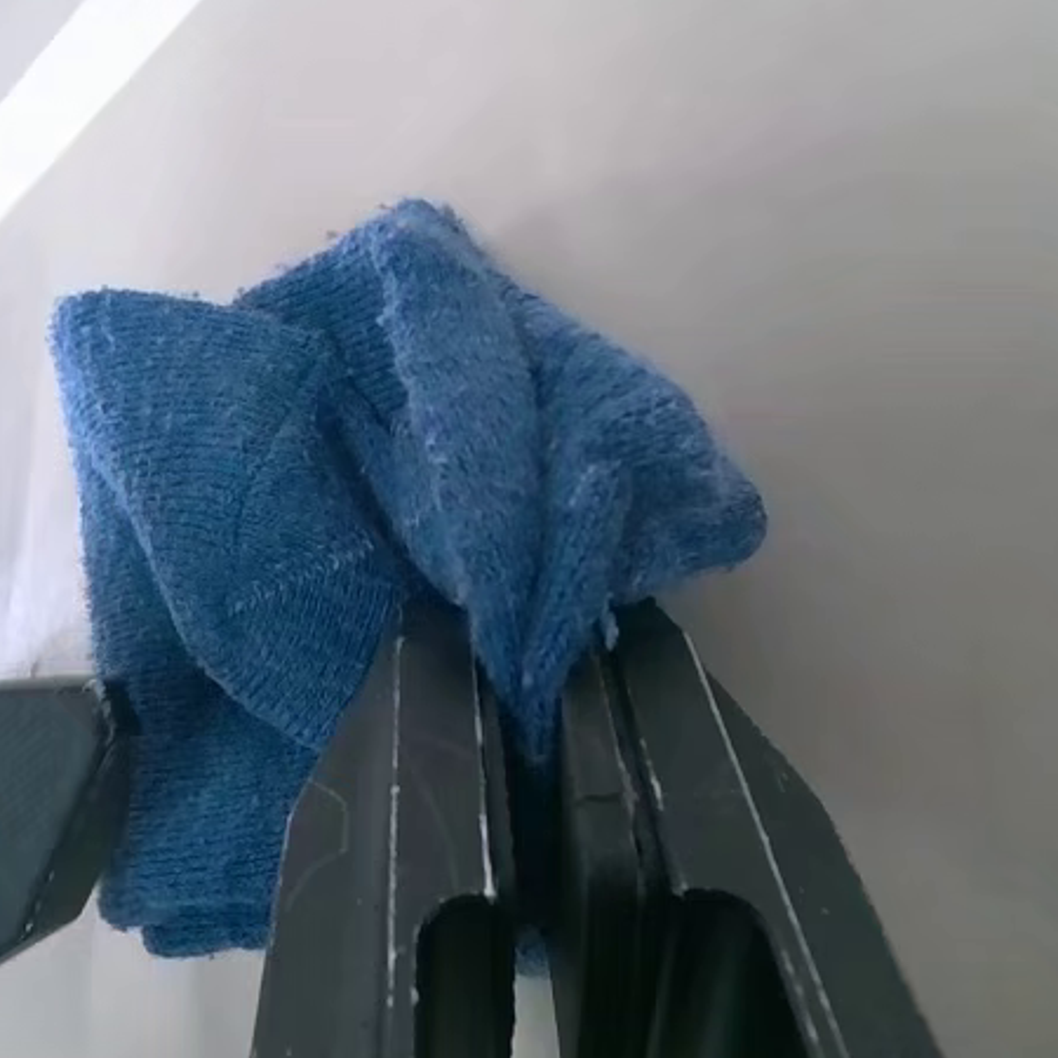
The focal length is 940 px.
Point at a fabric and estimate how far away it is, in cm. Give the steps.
Location: (386, 429)
Edges: (91, 627), (748, 482)
Span in the image = √((748 - 91)² + (627 - 482)²) = 673 px
Physical span ≈ 7.2 cm
Distance from the camera = focal length · physical span / span in the image = 940 · 7.2 / 673 = 10.1 cm
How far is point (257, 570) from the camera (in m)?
0.10
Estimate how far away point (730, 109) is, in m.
0.11
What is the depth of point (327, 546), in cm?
9.8
